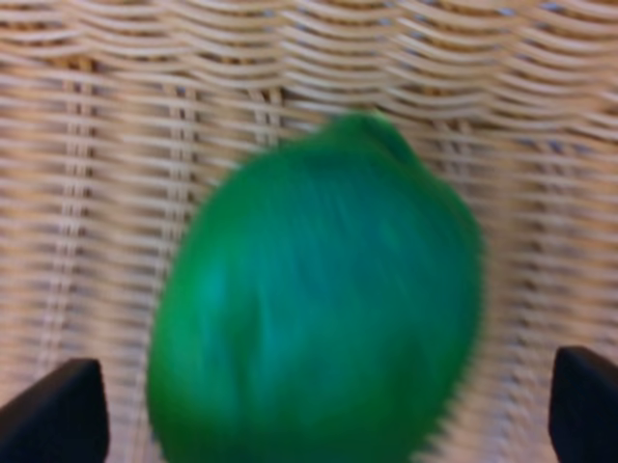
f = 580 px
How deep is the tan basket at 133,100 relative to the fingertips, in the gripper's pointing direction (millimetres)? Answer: around 65 mm
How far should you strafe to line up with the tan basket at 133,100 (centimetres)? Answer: 5.2 cm left
